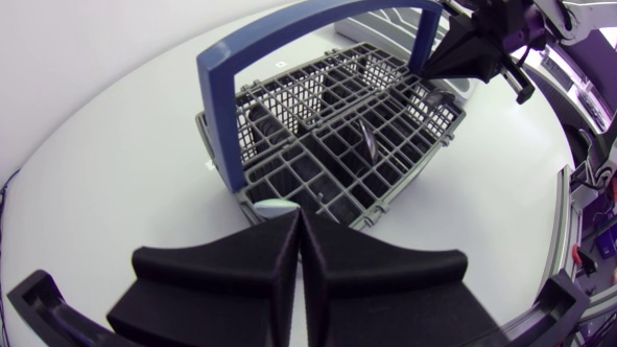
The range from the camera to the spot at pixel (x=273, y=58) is 41.8 cm.
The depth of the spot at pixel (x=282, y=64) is 40.9 cm.
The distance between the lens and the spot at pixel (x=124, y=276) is 20.4 cm.
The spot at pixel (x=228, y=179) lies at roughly 13.9 cm from the camera.
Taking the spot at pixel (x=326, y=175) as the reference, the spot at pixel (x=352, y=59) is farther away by 7.7 cm.
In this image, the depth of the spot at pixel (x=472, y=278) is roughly 22.7 cm.
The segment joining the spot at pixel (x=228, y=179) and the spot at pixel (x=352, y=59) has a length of 18.7 cm.
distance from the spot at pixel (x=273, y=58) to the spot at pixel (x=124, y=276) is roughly 44.3 cm
